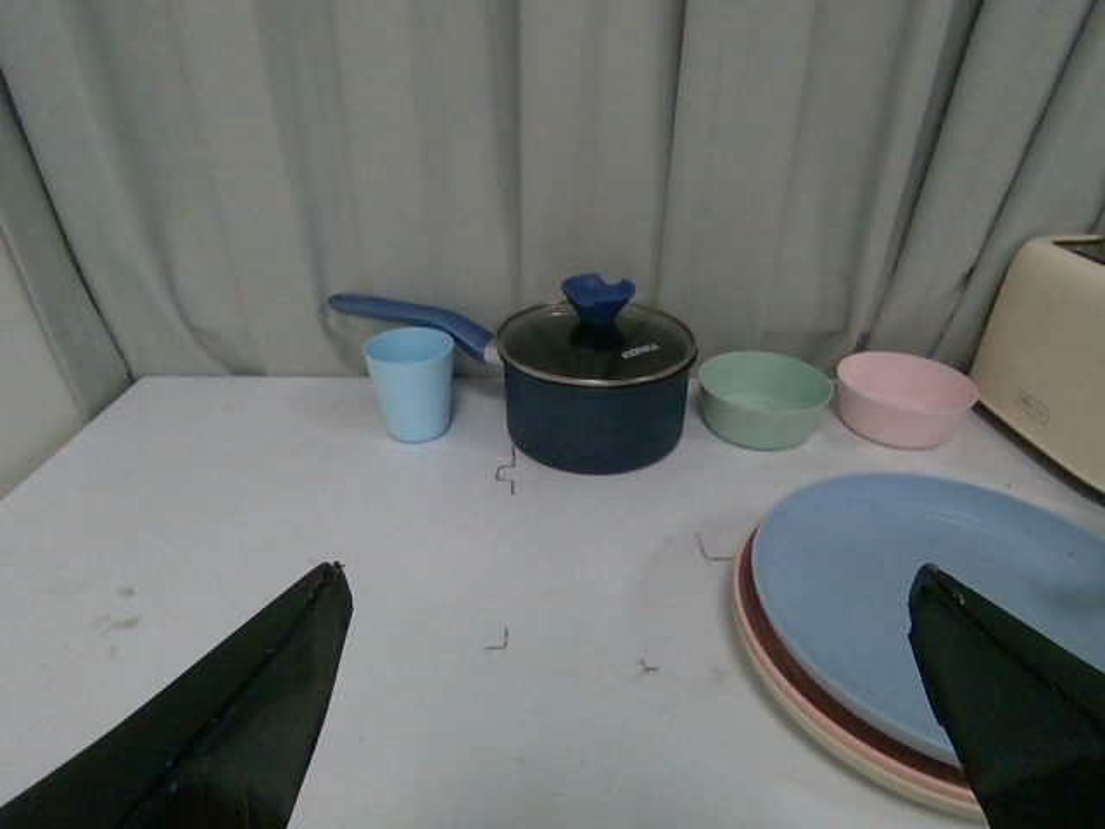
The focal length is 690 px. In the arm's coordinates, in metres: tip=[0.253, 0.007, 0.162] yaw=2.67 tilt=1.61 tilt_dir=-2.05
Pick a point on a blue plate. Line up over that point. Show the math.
Blue plate: pixel (841, 548)
Where the gripper would land: below the image
Error right in the image ~ 0.193 m
Error up in the image ~ 0.290 m
Image right, in the arm's axes = (cos(yaw), sin(yaw)) = (cos(2.67), sin(2.67)) = (-0.891, 0.454)
Image up, in the arm's axes = (-sin(yaw), cos(yaw)) = (-0.454, -0.891)
Move = error right * image right + error up * image up = 0.193 * (-0.891, 0.454) + 0.290 * (-0.454, -0.891) = (-0.304, -0.171) m
Goal = tip + move = (0.253, 0.007) + (-0.304, -0.171) = (-0.051, -0.164) m
Length of the move = sqrt((-0.304)**2 + (-0.171)**2) = 0.349 m
Lined up to begin with (within 0.02 m)? 0.349 >= 0.02, so no
